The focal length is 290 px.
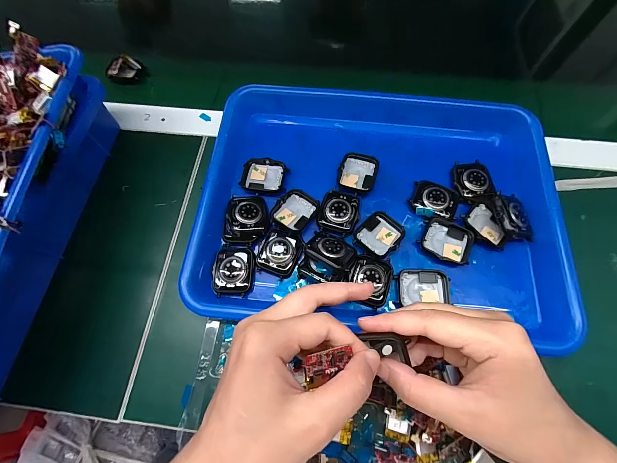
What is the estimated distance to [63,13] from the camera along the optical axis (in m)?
1.042

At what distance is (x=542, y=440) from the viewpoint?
15.1 centimetres

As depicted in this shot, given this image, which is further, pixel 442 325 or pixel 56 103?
pixel 56 103

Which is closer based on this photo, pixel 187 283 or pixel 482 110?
pixel 187 283

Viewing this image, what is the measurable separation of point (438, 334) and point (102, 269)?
402 millimetres

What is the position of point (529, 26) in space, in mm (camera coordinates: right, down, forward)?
(1175, -1090, 1537)

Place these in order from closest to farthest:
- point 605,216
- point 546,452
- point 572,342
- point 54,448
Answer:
1. point 546,452
2. point 572,342
3. point 605,216
4. point 54,448

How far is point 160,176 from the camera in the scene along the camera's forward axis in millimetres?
486

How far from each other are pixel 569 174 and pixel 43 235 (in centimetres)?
53.8

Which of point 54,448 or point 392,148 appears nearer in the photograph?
point 392,148

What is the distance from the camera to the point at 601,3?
1151 mm

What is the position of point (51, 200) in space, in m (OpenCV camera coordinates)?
(-0.227, -0.027, 0.256)

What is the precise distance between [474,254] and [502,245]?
2.8 cm

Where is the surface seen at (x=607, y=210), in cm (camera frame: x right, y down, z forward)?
(31.2, -2.2, 30.2)

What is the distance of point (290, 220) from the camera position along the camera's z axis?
278 millimetres

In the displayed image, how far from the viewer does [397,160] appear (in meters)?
0.311

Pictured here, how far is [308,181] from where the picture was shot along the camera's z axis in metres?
0.297

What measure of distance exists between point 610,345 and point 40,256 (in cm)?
51.9

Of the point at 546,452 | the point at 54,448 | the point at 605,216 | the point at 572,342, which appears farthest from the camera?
the point at 54,448

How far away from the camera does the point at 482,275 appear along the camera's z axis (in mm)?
266

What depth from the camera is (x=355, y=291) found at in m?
0.203

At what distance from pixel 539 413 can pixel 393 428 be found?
4.54 inches

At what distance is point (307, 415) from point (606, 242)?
0.347 meters
